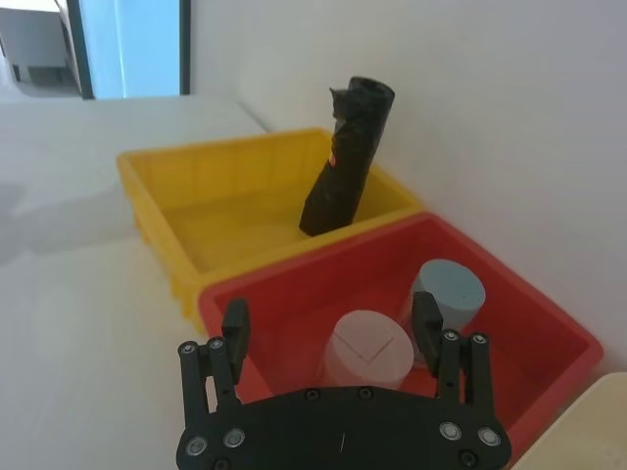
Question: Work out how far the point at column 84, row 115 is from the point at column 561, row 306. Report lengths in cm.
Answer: Around 57.8 centimetres.

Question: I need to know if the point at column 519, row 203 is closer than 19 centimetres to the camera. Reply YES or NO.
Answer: NO.

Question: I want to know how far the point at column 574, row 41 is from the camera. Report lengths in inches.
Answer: I'd say 10.1 inches.

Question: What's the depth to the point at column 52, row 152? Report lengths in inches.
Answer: Approximately 16.8 inches.

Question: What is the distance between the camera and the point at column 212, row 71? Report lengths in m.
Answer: I'd say 0.705 metres.

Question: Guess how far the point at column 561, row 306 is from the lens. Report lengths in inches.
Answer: Estimated at 11.9 inches.

